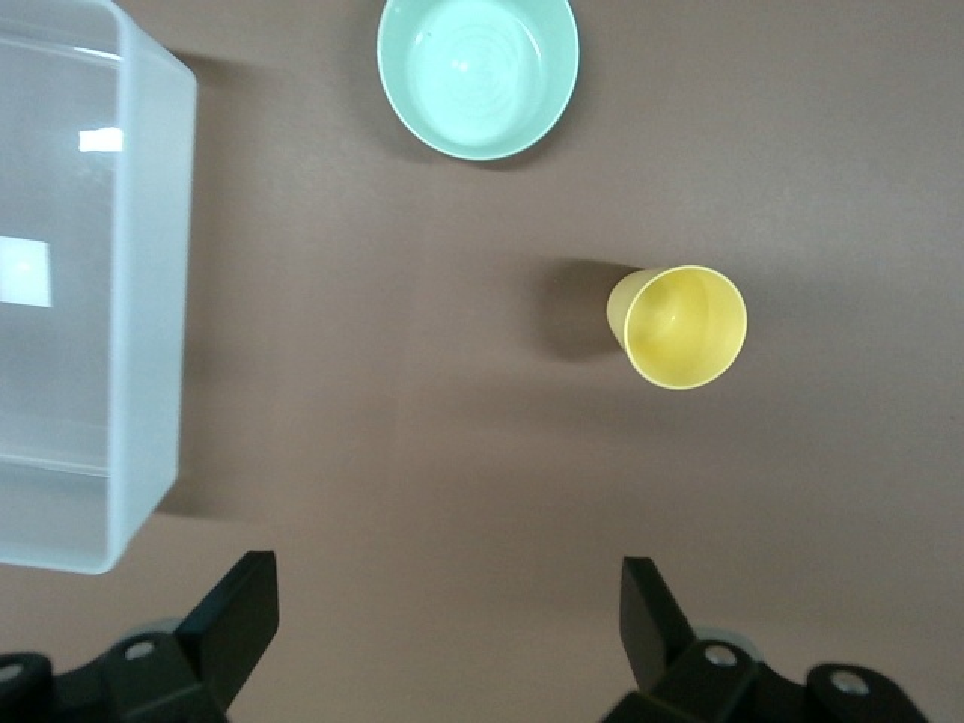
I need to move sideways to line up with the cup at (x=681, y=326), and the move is 5.9 inches to the right.
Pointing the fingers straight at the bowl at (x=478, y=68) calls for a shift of 0.2 inches to the right and 9.5 inches up.
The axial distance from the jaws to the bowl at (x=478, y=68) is 9.6 inches.
